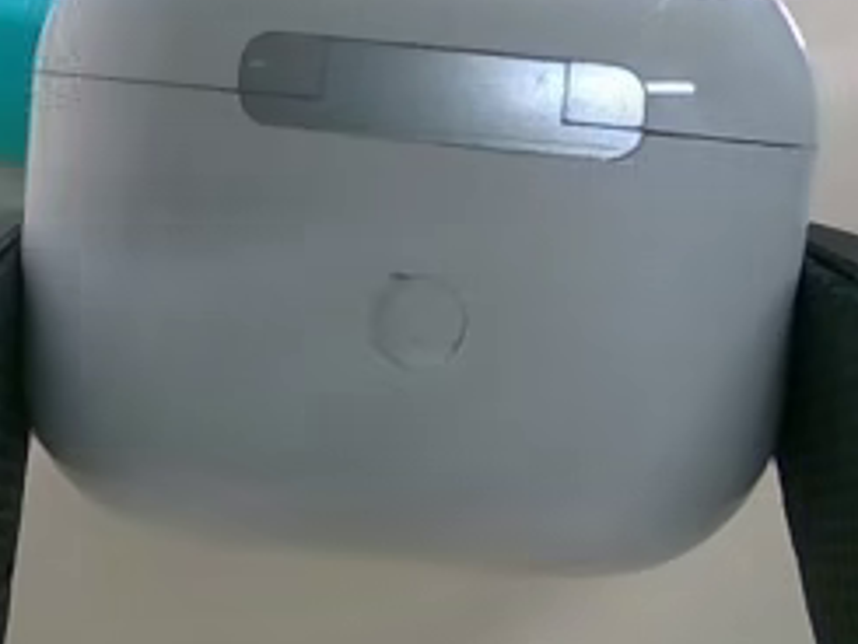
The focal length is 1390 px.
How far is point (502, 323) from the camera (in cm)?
8.9
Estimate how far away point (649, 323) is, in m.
0.09
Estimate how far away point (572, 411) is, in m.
0.09
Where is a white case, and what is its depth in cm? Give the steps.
Location: (421, 222)
Endpoints: (26, 188), (800, 265)
Span in the image = √((800 - 26)² + (265 - 188)²) = 778 px
Physical span ≈ 5.2 cm
Depth = focal length × physical span / span in the image = 1390 × 5.2 / 778 = 9.3 cm
